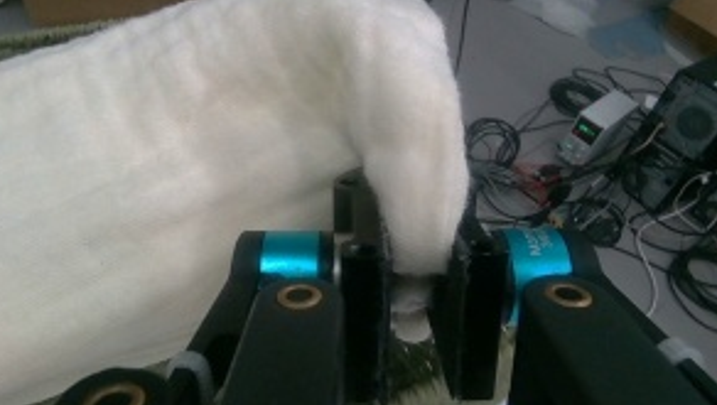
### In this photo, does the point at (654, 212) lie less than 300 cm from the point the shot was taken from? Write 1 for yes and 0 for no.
1

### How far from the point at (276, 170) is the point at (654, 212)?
approx 154.2 cm

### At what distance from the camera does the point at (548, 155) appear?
The camera is 154.6 cm from the point at (548, 155).

